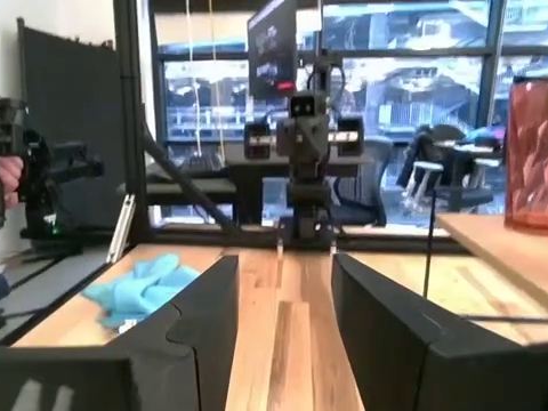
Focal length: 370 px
* **the spot at (217,172) depth value:** 1.25 m
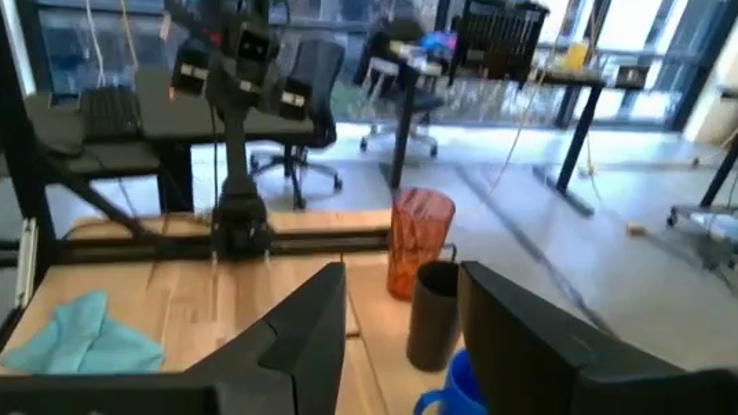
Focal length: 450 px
* **the spot at (724,210) depth value:** 3.19 m
